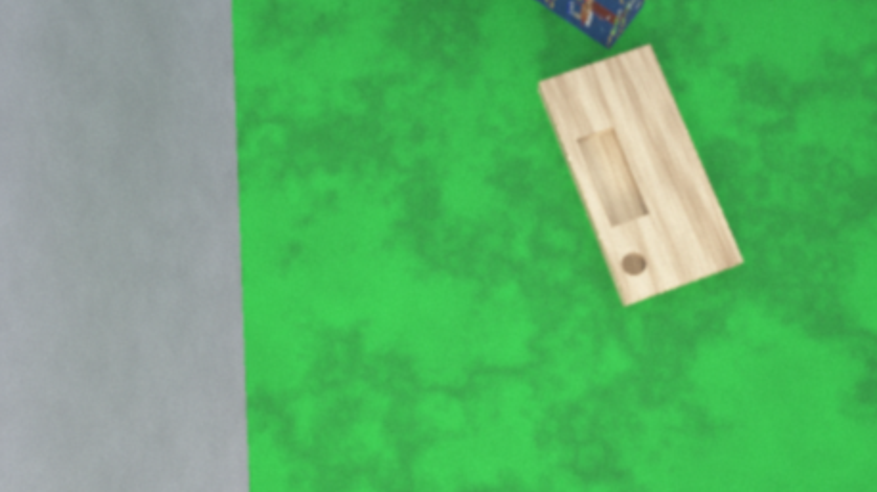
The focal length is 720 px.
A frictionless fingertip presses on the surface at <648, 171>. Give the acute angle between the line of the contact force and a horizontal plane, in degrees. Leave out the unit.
90

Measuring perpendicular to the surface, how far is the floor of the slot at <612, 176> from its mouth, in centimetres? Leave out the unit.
1.3

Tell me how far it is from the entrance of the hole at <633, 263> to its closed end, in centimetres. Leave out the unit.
1.2

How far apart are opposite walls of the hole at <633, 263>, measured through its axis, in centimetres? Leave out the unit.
1.7

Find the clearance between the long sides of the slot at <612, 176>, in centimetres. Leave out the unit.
3.0

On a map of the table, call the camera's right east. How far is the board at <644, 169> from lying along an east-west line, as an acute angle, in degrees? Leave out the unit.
71

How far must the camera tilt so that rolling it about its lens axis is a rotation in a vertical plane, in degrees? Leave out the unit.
76

